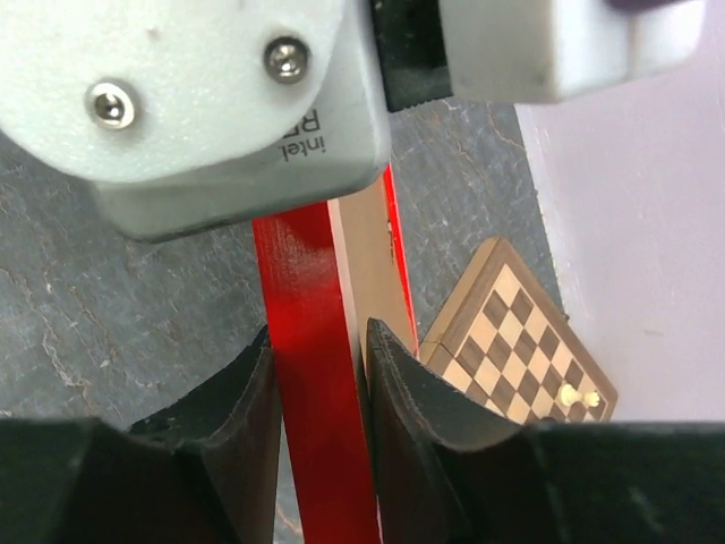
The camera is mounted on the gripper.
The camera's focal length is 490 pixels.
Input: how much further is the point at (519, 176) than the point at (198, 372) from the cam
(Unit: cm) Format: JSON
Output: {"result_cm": 23.5}
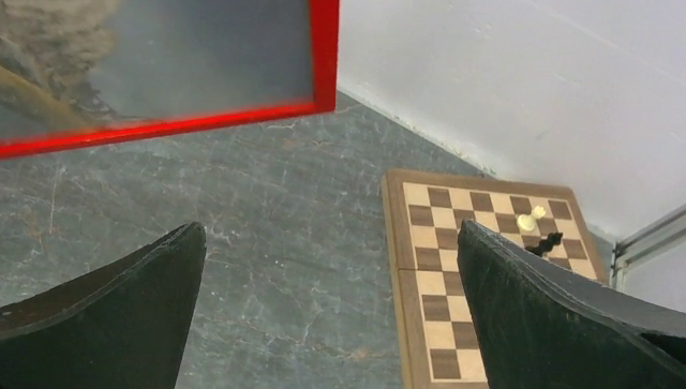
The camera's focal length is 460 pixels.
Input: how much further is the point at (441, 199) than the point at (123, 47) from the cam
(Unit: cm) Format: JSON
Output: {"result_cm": 28.7}
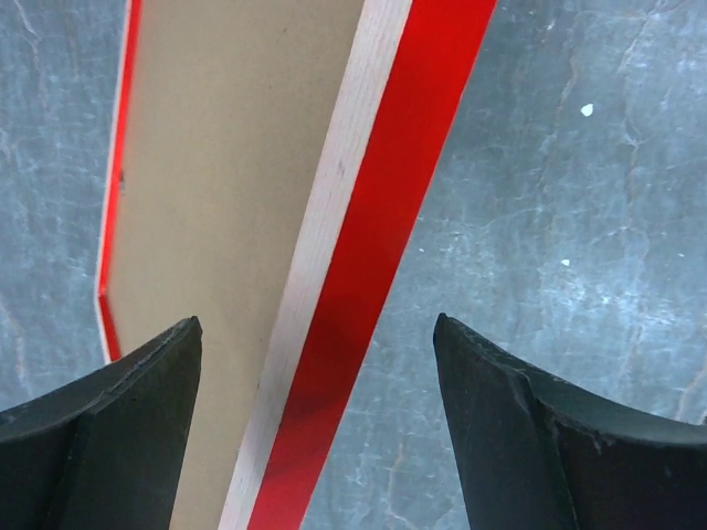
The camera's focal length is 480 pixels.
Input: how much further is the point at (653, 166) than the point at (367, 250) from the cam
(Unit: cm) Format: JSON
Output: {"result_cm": 18.7}
